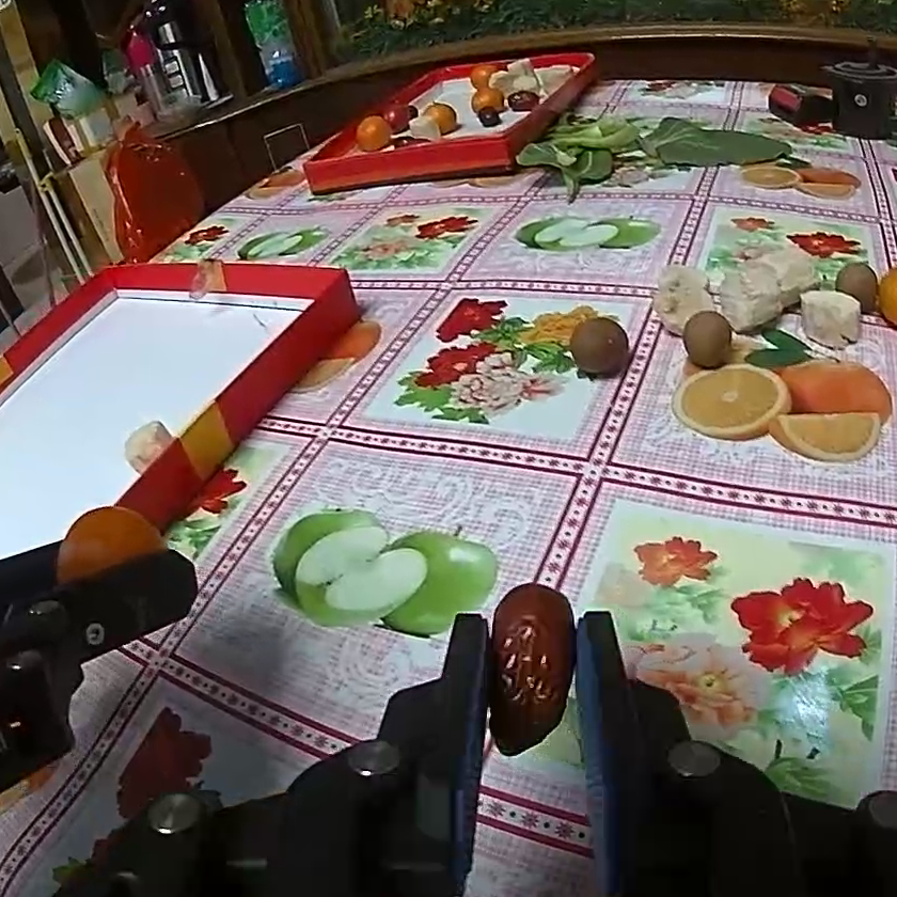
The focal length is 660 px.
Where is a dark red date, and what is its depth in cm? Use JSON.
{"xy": [531, 669], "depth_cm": 11.4}
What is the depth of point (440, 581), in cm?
21.4
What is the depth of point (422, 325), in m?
0.331
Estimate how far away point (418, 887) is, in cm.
6.6
